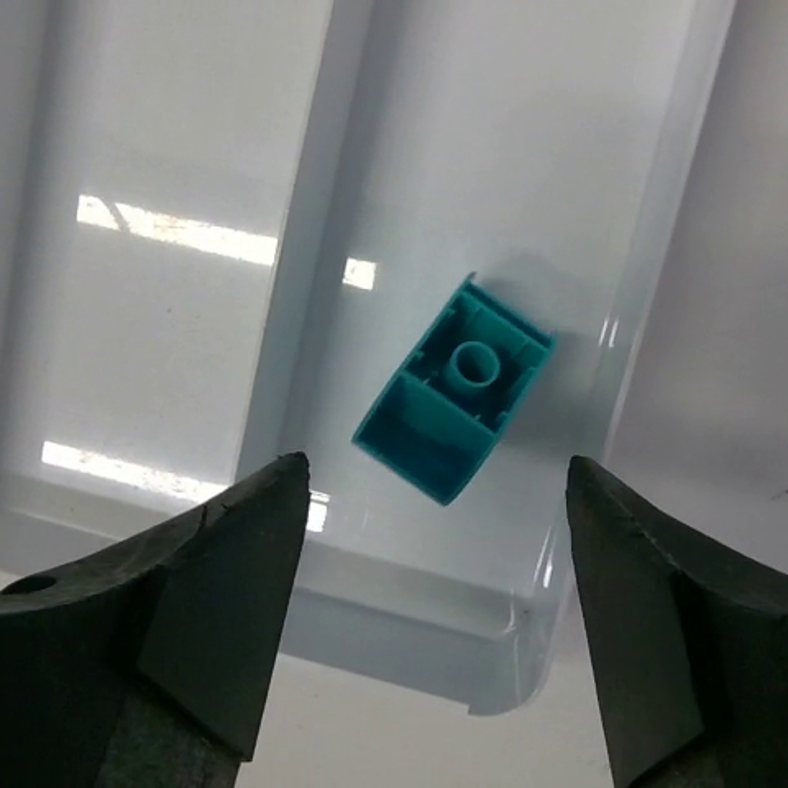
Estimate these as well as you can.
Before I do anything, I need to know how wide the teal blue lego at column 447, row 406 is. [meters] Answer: Roughly 0.031m.
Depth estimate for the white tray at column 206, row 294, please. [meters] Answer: It's roughly 0.213m from the lens.
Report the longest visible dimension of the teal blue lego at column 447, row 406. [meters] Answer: It's 0.055m long.
